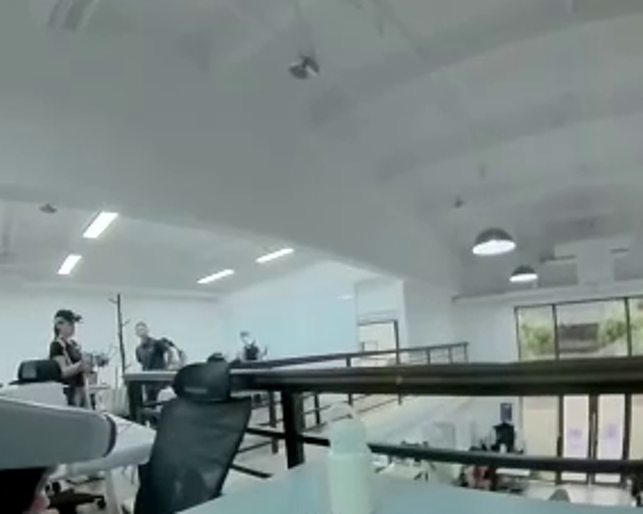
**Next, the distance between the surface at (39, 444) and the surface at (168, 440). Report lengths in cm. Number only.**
116

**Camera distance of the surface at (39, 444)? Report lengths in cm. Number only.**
11

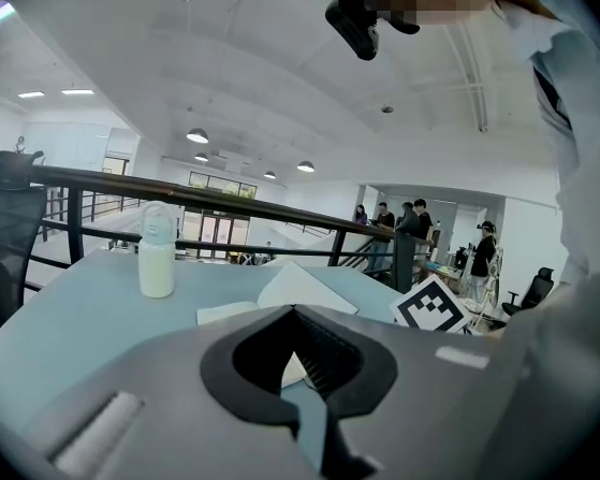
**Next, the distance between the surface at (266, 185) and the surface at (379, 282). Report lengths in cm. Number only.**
632

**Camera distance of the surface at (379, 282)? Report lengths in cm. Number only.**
79

